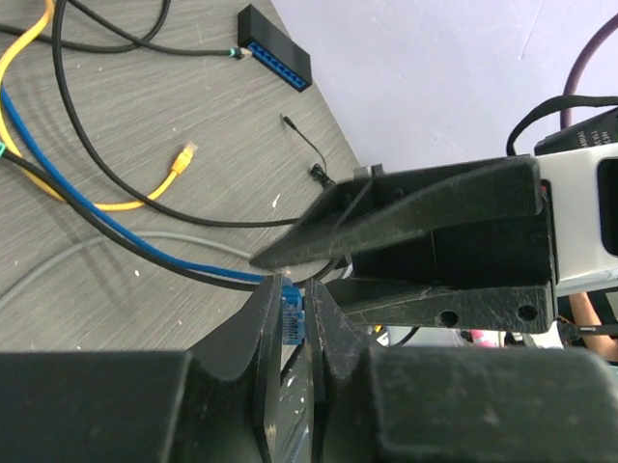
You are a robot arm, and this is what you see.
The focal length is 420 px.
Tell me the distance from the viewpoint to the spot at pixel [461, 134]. I'd say 752 mm.
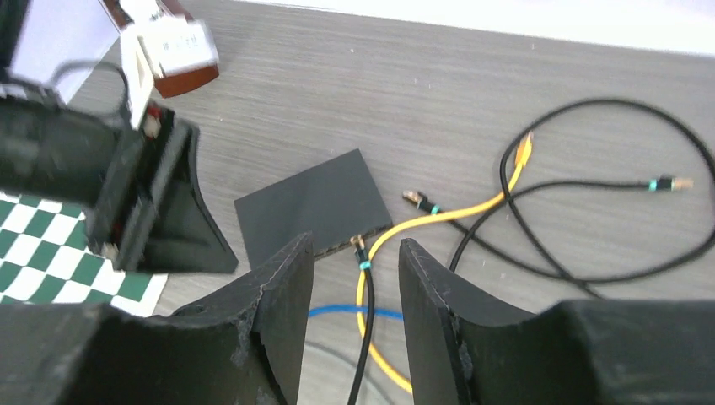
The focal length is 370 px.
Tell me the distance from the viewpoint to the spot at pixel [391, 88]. I'd say 486 mm.
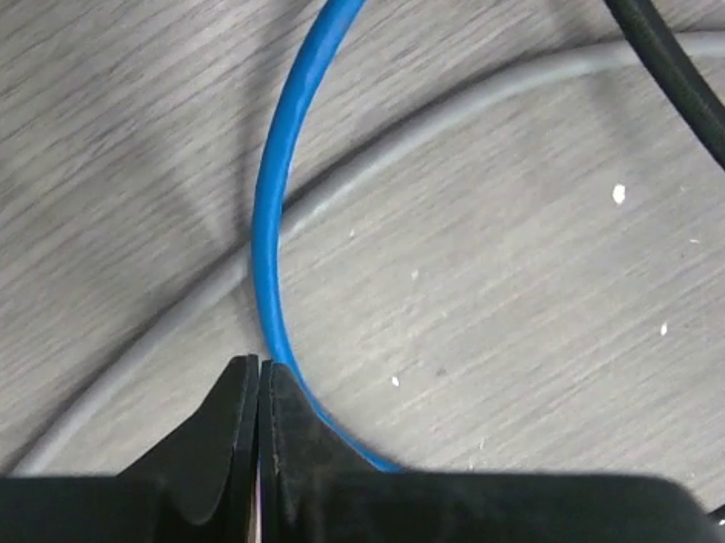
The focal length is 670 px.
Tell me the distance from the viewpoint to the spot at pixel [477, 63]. I'd say 158 mm.
